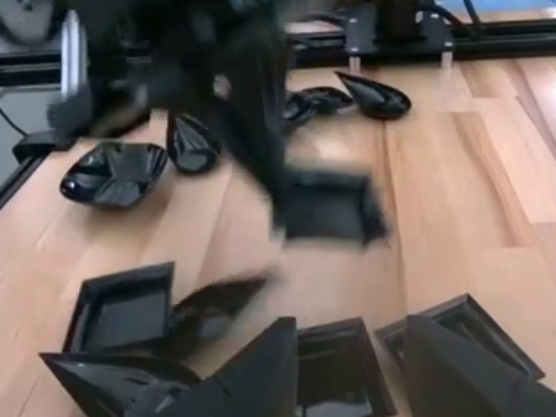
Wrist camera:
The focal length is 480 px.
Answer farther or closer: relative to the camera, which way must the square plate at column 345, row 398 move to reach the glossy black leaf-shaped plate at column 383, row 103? farther
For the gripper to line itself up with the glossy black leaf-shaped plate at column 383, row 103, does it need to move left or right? right
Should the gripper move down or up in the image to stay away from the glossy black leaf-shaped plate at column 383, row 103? down
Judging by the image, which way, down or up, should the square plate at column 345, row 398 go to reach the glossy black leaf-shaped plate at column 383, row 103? up
